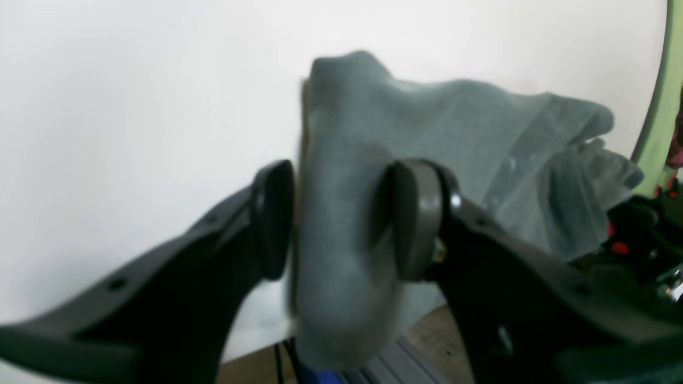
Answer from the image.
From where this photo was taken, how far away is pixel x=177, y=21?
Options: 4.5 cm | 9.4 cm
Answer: 9.4 cm
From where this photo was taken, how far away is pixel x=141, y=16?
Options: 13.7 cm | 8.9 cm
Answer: 8.9 cm
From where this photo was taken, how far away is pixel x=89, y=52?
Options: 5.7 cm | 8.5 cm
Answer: 8.5 cm
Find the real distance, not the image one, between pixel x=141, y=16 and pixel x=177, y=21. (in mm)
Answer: 10 mm
